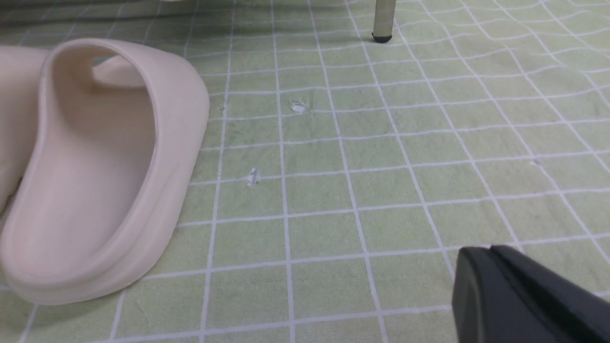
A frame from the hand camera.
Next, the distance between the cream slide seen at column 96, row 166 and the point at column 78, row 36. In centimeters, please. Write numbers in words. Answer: Twenty-nine centimetres
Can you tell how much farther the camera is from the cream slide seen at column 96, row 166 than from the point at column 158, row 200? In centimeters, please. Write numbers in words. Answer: Four centimetres
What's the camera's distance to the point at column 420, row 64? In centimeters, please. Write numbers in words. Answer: Forty-five centimetres
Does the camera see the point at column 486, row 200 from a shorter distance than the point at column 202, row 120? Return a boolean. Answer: True
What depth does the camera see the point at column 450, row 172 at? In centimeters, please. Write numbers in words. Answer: Thirty-three centimetres
